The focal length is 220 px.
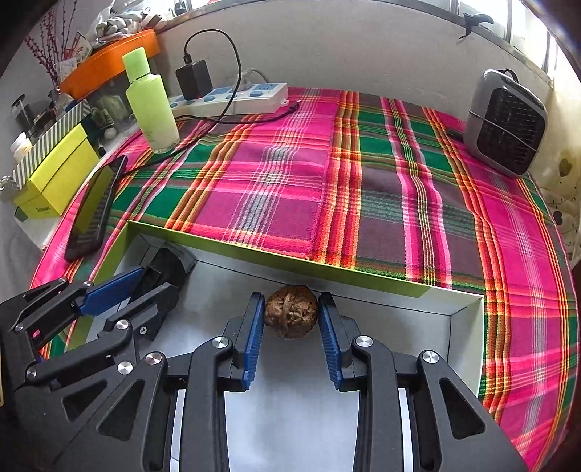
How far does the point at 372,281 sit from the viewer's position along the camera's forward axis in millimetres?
104

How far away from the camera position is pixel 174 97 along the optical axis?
1.102 feet

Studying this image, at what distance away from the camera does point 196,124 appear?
28.5 cm

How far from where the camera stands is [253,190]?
0.19 m

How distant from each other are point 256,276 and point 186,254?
5.2cm

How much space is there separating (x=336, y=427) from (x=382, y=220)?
146 millimetres

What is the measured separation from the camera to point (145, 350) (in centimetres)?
12.0

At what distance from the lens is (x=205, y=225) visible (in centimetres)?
17.3

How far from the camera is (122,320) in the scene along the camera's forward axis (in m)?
0.09

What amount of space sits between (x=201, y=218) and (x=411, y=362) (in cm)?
17.6

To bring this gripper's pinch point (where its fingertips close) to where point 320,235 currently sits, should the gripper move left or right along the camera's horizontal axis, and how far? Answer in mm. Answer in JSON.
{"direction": "right", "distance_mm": 21}

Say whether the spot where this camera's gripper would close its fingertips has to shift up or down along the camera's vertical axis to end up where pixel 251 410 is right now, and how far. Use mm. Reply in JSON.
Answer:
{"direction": "down", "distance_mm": 58}

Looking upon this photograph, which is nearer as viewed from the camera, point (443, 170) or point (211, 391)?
point (211, 391)

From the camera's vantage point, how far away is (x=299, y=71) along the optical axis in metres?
0.36

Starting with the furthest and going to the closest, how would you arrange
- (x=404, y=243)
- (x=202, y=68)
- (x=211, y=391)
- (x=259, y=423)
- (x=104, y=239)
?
(x=202, y=68) > (x=104, y=239) > (x=404, y=243) > (x=259, y=423) > (x=211, y=391)

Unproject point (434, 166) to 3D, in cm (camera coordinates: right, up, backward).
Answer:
(16.0, 8.5, -19.6)

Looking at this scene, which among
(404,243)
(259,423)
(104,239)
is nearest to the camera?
(259,423)

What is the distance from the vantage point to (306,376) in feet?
0.36

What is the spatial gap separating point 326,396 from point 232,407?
0.05 metres

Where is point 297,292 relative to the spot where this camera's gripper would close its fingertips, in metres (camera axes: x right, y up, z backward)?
(0.003, 0.012, 0.016)

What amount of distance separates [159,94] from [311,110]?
0.20 metres

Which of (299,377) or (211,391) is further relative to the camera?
(299,377)

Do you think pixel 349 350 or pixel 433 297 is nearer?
pixel 349 350

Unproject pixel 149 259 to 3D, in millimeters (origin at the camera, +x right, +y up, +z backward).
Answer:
(-115, -13, -159)

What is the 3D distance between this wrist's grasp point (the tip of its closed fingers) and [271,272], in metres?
0.02

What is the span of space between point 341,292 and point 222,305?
0.07 m

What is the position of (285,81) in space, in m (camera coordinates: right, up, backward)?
(-0.007, 0.350, -0.389)
